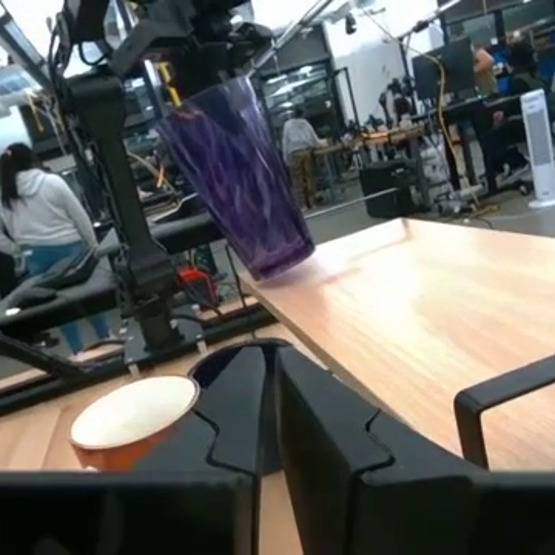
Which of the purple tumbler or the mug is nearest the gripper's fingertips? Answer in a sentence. The closer one is the mug.
